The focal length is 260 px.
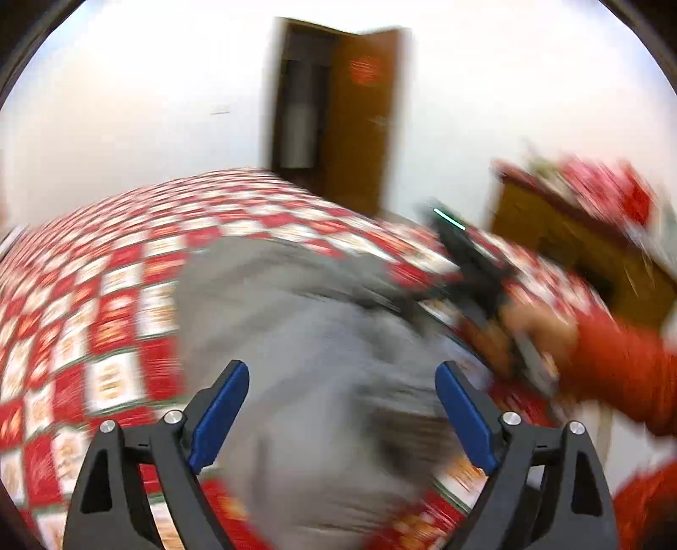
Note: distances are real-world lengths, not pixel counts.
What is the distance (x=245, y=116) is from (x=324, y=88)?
1.128 meters

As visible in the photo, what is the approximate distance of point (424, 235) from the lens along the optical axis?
592 millimetres

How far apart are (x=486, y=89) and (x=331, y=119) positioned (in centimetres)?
172.5

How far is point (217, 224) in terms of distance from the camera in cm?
57.6

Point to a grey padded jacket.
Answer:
[305, 339]

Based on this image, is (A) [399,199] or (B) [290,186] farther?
(A) [399,199]

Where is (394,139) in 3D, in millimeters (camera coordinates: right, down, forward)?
(474, -1367, 2021)

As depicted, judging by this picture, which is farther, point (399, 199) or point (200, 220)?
point (399, 199)

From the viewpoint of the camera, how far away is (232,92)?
158.4 cm

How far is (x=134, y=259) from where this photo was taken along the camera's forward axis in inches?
16.05

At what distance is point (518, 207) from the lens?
1.006 meters

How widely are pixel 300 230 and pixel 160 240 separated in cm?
33.3

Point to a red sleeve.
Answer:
(626, 360)

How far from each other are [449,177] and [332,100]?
1.595 metres

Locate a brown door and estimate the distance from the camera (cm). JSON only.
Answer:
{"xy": [360, 119], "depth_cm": 213.3}

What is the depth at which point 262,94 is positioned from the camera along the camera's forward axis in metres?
1.755

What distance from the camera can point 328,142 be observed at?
8.483ft

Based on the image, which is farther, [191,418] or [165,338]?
[165,338]

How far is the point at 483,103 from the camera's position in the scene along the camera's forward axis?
1275 millimetres

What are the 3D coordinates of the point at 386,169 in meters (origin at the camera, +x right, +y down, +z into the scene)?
(0.409, -1.113, 2.177)
